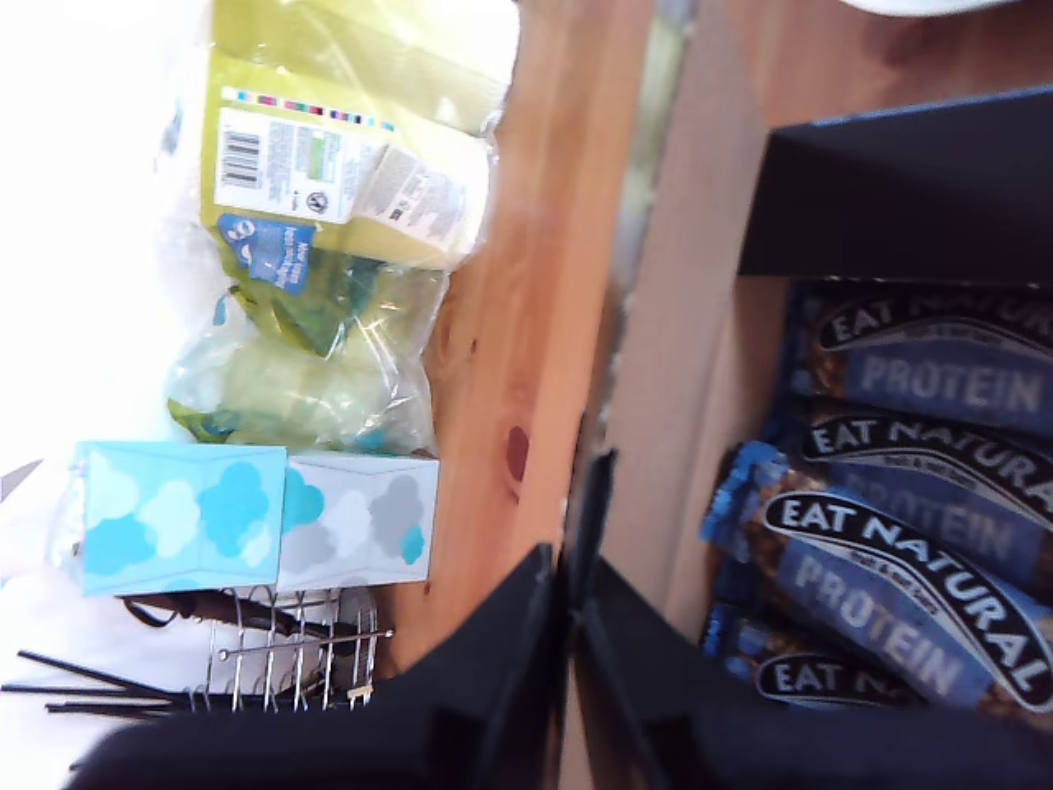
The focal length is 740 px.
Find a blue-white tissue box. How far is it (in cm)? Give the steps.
Location: (181, 517)
Edge pixels: (182, 445), (182, 590)
Size in pixels = 590 − 445 = 145 px
Actual size ≈ 9.7 cm
Distance from the camera = focal length × actual size ÷ size in pixels = 740 × 9.7 ÷ 145 = 49.5 cm
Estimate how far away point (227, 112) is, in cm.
45.1
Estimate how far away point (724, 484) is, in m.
0.257
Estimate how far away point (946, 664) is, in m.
0.194
